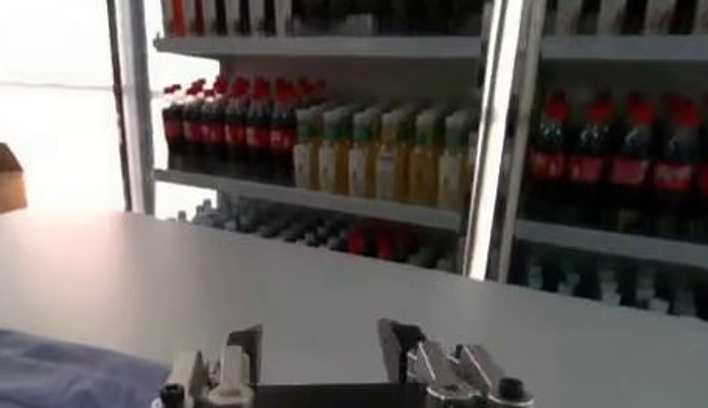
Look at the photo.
* **depth to the spot at (125, 173):** 1407 mm.
* **depth to the spot at (105, 209):** 827 mm.
* **depth to the spot at (677, 128):** 973 mm.
* **depth to the spot at (646, 81):** 1249 mm.
* **depth to the spot at (77, 21):** 2343 mm.
* **depth to the spot at (50, 320):** 489 mm.
* **the spot at (361, 377) camera distance:** 426 mm.
